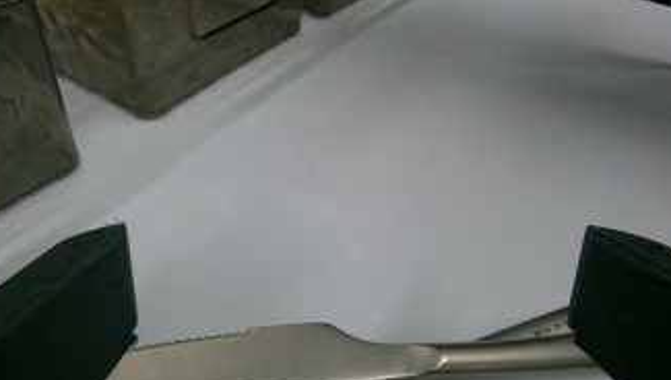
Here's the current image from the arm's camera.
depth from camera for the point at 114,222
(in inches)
7.1in
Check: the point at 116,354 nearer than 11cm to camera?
yes
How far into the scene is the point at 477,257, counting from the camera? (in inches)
7.8in
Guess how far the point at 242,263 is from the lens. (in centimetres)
17.6cm
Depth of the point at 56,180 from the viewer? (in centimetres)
19.0cm
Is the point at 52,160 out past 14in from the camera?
no
